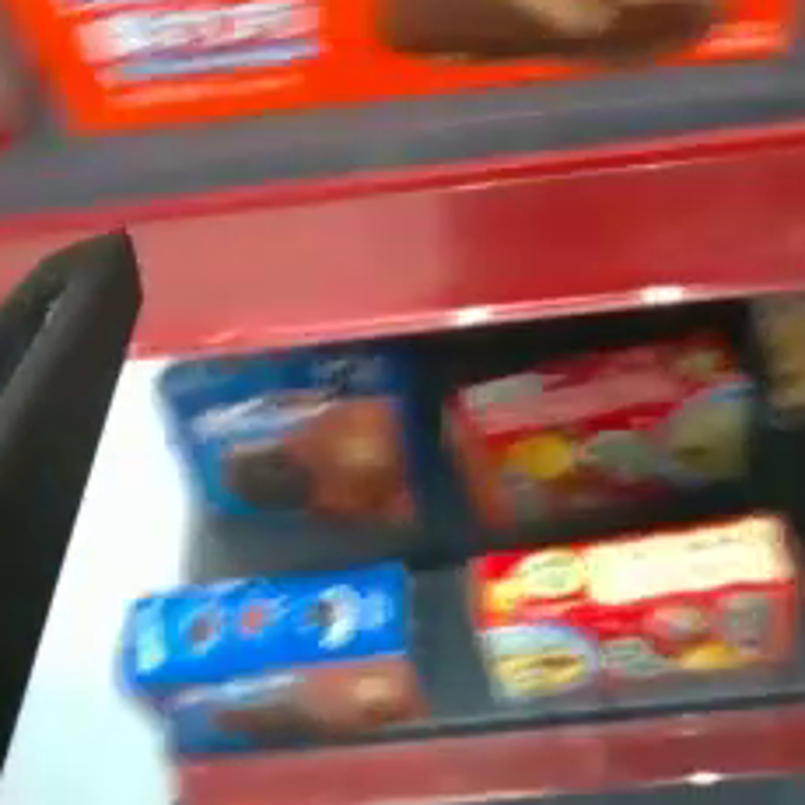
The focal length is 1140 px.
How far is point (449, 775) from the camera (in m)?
0.63
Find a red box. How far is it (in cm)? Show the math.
Pixel: (652, 607)
Edge pixels: (482, 634), (800, 584)
Span in the image = √((800 − 482)² + (634 − 584)²) = 322 px
Real span ≈ 16.1 cm
Distance from the camera = focal length × real span / span in the image = 1140 × 16.1 / 322 = 57.0 cm
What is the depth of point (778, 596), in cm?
57.0
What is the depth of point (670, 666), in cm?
60.3
